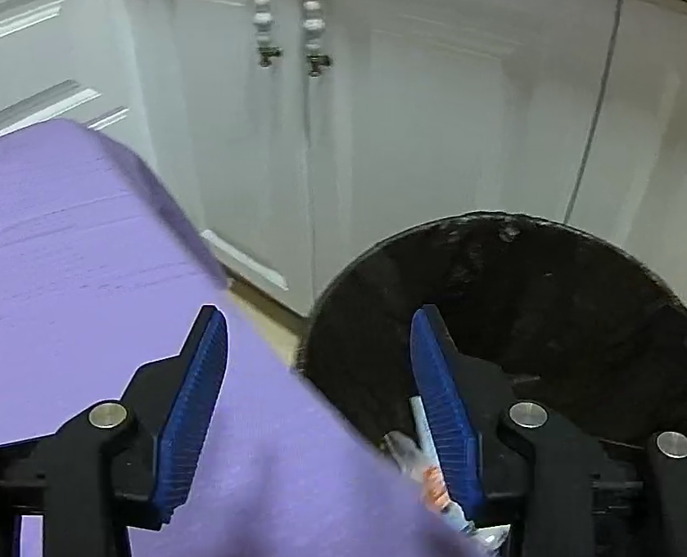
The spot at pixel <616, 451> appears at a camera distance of 7.7 centimetres.
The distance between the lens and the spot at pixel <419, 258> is 38.2 centimetres.
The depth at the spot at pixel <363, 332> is 36.1 centimetres.
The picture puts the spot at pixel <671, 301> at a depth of 31.2 centimetres.
